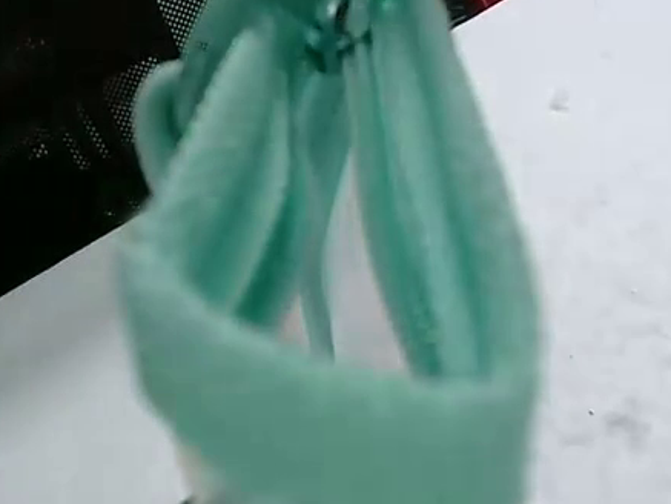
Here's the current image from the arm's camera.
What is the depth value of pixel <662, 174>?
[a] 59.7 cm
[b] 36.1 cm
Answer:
[b] 36.1 cm
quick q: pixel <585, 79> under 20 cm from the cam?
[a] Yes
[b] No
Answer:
[b] No
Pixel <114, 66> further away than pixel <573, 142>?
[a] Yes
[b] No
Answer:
[a] Yes
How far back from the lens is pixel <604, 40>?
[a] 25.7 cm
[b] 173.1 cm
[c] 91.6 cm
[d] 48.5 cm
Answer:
[d] 48.5 cm
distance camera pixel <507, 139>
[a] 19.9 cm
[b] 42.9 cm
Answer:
[b] 42.9 cm
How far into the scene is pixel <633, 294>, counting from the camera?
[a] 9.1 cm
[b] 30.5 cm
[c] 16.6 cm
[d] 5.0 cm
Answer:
[b] 30.5 cm
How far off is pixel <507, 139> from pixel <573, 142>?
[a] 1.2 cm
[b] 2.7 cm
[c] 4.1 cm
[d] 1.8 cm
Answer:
[c] 4.1 cm
